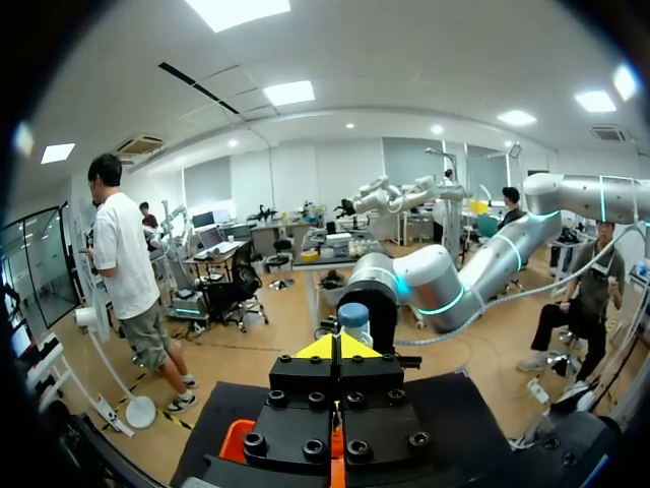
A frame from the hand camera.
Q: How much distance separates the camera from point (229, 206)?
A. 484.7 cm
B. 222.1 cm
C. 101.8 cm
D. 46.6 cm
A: A
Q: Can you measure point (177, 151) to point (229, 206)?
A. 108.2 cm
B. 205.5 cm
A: B
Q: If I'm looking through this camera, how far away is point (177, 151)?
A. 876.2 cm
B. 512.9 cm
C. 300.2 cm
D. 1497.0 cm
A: C
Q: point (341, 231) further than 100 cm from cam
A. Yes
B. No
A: A
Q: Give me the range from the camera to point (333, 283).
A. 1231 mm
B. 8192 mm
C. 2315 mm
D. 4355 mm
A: C
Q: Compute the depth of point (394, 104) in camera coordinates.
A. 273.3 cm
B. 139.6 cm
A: A
